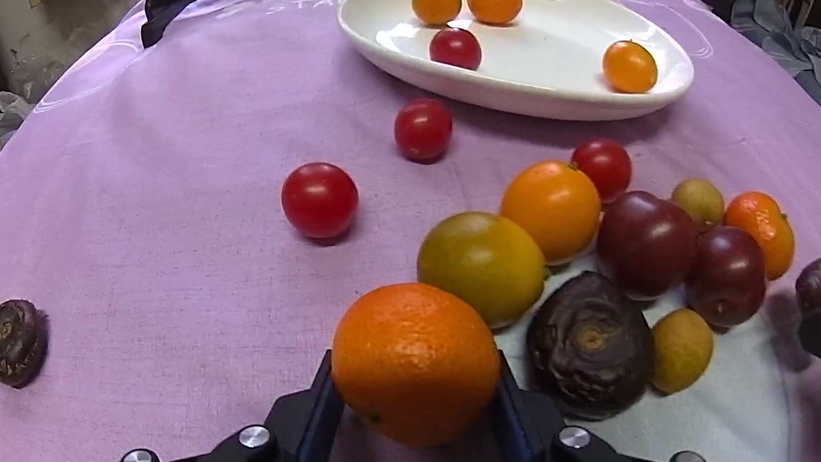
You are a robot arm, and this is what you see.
Can I get the width of the big orange at x=417, y=364? Use cm.
4.3

Can you see whether the big orange at x=417, y=364 or the purple cloth is farther from the camera?
purple cloth

please estimate depth for the white plate
Use cm.
23.8

